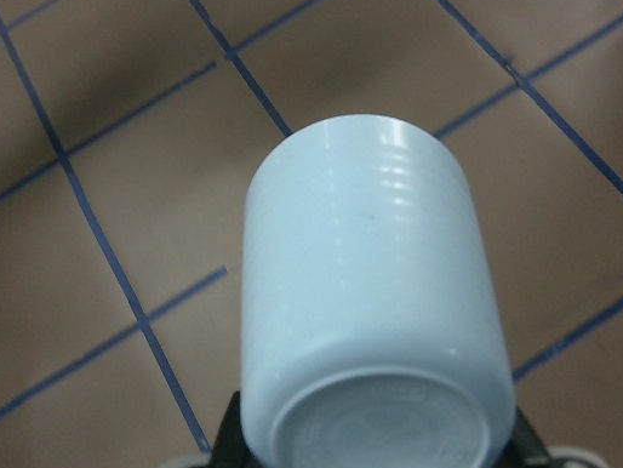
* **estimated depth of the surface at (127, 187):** 0.643 m.
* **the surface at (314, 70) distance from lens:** 0.641 m.
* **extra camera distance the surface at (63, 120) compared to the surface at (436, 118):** 0.094 m.
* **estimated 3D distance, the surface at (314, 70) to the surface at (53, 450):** 0.483 m.
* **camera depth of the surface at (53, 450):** 0.572 m.
